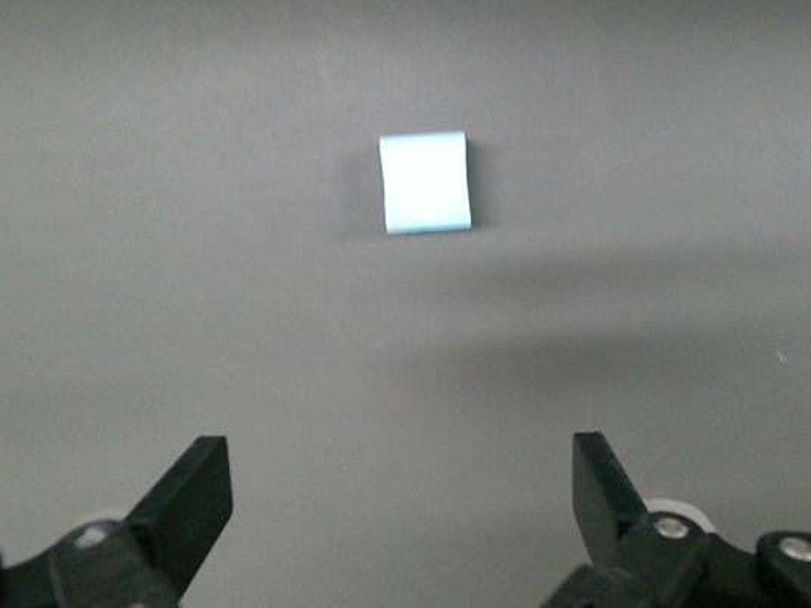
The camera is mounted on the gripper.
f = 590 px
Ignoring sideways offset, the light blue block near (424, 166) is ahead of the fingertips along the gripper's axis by 9.5 in.
